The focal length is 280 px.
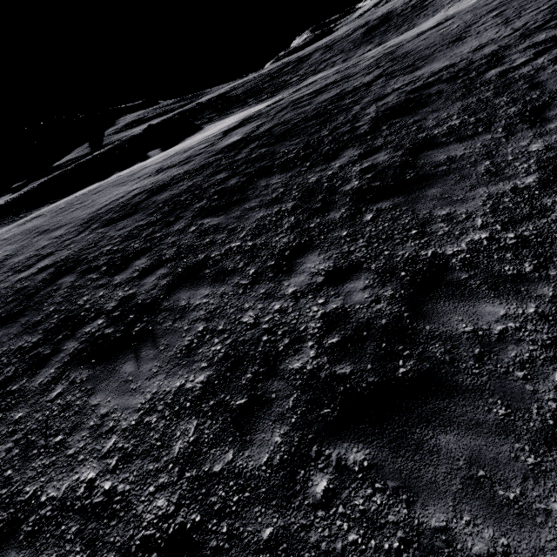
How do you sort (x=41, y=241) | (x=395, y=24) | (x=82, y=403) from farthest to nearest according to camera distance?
(x=395, y=24) → (x=41, y=241) → (x=82, y=403)

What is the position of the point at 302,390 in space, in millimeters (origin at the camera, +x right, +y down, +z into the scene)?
(270, 1264, 3146)

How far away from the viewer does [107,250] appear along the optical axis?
7.46 meters

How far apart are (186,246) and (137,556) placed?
505 centimetres

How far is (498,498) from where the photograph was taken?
2.13 meters

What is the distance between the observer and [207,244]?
20.0 feet

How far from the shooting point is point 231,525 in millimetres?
2479

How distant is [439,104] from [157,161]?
13381mm

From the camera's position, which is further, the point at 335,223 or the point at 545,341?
the point at 335,223

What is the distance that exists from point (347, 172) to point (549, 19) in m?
9.57

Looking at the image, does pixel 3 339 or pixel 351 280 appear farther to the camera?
pixel 3 339

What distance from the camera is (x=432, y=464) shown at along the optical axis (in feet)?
7.80

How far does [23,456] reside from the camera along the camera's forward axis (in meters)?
3.60

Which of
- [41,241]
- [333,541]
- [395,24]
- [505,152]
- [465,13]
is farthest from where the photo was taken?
[395,24]

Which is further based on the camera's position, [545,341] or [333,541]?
[545,341]

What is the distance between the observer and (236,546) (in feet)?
7.77

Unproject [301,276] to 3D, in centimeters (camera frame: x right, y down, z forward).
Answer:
(37, -4, 448)

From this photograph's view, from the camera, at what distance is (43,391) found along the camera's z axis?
4359 mm

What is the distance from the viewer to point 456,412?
2.58 metres

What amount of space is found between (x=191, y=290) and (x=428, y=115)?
7382mm

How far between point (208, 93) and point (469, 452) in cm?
7190

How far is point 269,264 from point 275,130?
26.0 ft

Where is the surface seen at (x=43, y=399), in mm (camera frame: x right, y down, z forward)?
(-3569, 1834, 4238)
